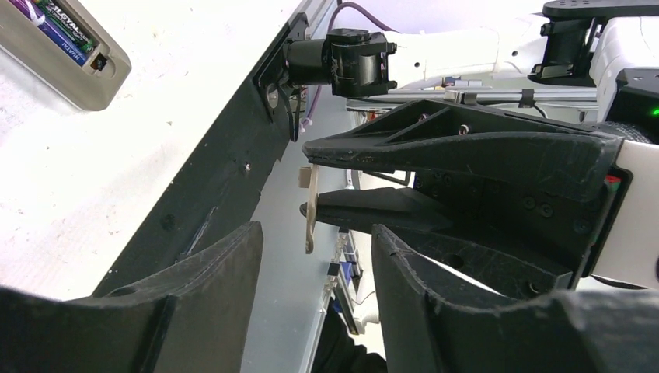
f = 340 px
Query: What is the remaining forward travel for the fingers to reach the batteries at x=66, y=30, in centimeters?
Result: 10.3 cm forward.
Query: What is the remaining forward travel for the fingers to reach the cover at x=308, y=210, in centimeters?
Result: 1.5 cm forward.
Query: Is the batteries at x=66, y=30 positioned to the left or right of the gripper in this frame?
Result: Left, that's it.
